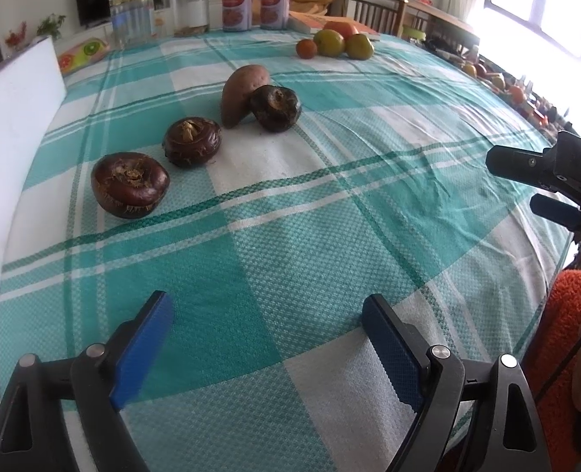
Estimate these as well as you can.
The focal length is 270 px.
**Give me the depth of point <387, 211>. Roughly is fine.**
I'd say 16 cm.

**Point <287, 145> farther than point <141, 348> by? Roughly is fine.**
By about 11 cm.

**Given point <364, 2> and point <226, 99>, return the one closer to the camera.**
Point <226, 99>.

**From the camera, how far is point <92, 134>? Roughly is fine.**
The camera is 18 cm from point <92, 134>.

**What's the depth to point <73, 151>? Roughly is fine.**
Around 17 cm.

